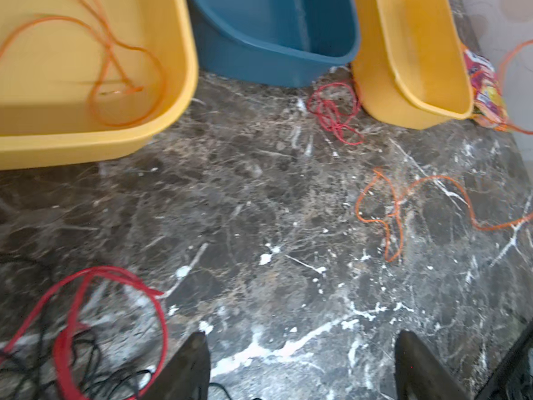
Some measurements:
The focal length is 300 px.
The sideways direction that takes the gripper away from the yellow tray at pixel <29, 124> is right.
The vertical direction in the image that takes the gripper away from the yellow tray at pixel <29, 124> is down.
